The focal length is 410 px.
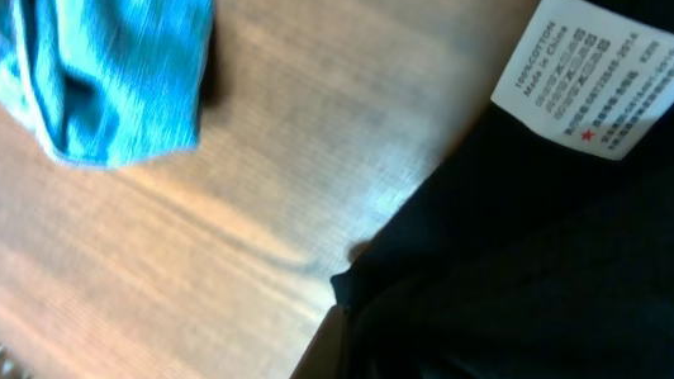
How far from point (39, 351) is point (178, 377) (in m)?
0.15

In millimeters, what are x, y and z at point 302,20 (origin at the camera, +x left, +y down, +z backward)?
(9, -45, -110)

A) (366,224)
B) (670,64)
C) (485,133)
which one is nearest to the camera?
(670,64)

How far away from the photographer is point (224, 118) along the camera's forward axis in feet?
0.45

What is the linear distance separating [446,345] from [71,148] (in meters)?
0.12

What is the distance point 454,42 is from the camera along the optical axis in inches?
3.76

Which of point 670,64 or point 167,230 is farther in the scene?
point 167,230

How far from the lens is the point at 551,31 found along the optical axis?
8.3 cm

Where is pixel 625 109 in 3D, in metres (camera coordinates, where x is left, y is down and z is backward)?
(-0.061, -0.017, -0.083)

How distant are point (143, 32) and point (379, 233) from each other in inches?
3.40

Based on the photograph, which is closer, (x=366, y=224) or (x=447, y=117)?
(x=447, y=117)

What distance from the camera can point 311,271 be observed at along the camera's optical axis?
0.15 meters

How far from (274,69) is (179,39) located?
0.03 meters

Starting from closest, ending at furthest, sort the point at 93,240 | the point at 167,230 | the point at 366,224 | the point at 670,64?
the point at 670,64 → the point at 366,224 → the point at 167,230 → the point at 93,240

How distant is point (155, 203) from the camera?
174 millimetres

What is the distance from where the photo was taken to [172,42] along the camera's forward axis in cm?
11.2

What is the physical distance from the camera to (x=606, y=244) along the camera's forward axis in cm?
9.9

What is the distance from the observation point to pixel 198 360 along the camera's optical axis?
215 millimetres

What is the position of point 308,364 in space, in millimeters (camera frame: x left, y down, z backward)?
(4, 28, -67)

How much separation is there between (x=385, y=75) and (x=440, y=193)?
0.115ft

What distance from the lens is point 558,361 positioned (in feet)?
0.38

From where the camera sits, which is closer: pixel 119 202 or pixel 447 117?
pixel 447 117

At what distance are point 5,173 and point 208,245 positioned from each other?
130 mm
